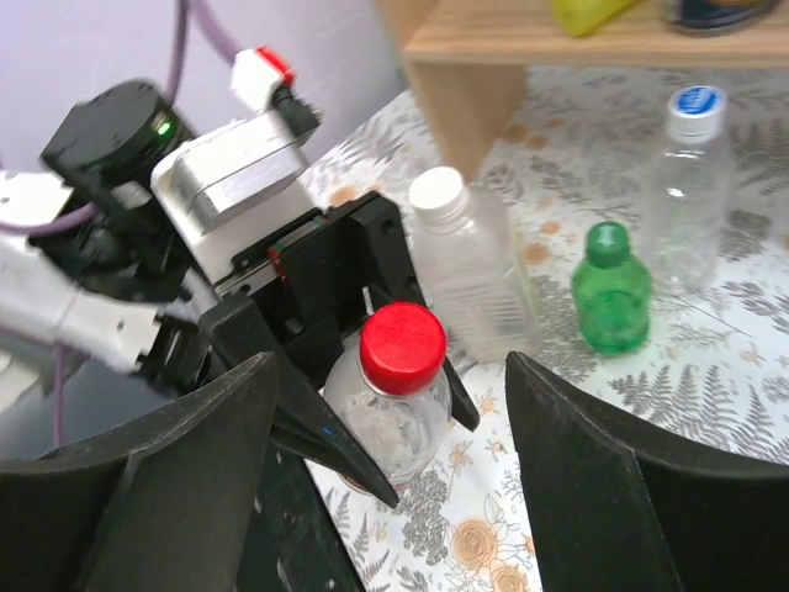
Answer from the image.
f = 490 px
Query: Does the hand's line of travel pass the white cap at pixel 438,194 at a distance of 5 centimeters or less? Write 1 for yes and 0 for no.
Result: 0
Query: Guess how far the white cap at pixel 438,194 is from the lens.
Result: 34.0 centimeters
Query: Looking at the image, how far left or right of the fingertips is the blue cap at pixel 697,101?
Result: 19.7 centimeters to the right
Query: What is the separation between the fingertips and the small green bottle at pixel 613,289?
Result: 28.1 centimeters
Query: How far forward of the tool tip is the blue cap at pixel 697,101, along the tool axis?
Result: 21.9 centimeters
